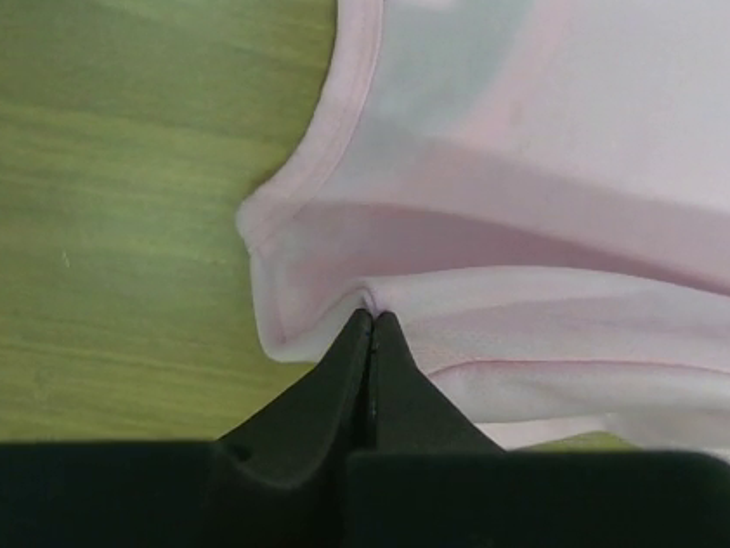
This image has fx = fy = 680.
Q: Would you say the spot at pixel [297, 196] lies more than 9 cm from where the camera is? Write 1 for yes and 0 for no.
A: 1
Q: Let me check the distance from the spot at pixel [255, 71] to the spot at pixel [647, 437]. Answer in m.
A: About 0.192 m
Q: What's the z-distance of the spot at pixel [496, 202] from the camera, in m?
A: About 0.223 m
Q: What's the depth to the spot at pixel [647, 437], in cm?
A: About 25.2 cm
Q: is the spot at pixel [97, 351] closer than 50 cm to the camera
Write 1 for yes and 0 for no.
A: 1
